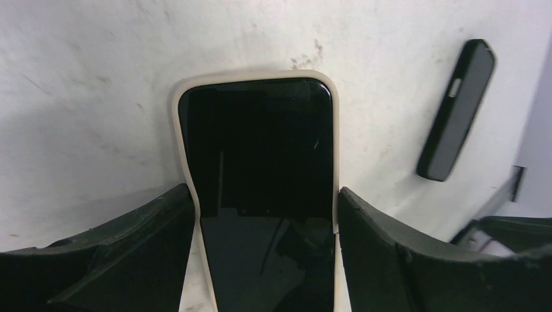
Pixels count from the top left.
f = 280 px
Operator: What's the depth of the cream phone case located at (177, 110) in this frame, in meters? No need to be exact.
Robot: The depth is 0.12 m.
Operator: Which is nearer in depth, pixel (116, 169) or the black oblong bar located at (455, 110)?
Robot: Pixel (116, 169) is closest.
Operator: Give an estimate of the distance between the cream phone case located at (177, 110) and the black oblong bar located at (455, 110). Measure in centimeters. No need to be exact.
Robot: They're about 29 cm apart.
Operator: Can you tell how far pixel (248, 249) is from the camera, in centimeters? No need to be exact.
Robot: Approximately 15 cm.
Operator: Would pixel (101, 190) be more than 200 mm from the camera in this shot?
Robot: No
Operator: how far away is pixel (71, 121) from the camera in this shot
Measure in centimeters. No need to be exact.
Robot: 11 cm.
